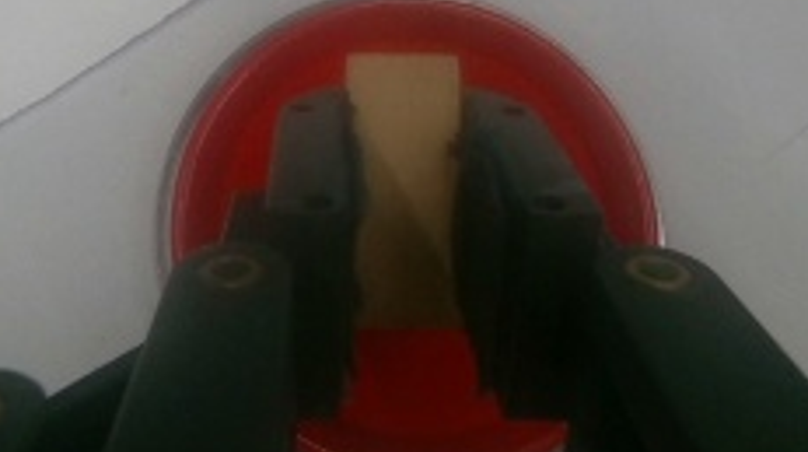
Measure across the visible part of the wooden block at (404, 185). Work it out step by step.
True span ≈ 3.4 cm
Opposite edges: (404, 57), (404, 327)
Apparent span = 327 - 57 = 270 px
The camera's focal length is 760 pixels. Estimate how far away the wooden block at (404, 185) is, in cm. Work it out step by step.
Distance from the camera = focal length × true span / apparent span = 760 × 3.4 / 270 = 9.6 cm
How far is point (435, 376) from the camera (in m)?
0.108
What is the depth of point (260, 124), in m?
0.120
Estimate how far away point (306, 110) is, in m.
0.098
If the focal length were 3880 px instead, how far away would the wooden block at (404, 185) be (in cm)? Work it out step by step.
Distance from the camera = focal length × true span / apparent span = 3880 × 3.4 / 270 = 48.9 cm
